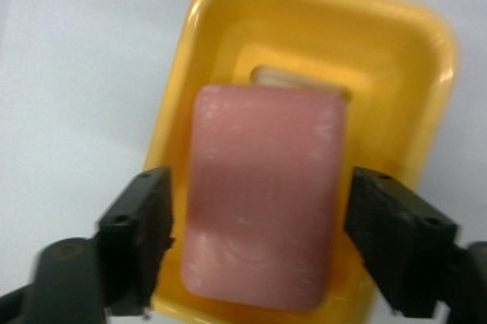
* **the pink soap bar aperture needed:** 4.1 cm
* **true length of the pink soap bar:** 6.3 cm
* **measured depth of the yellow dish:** 10.6 cm
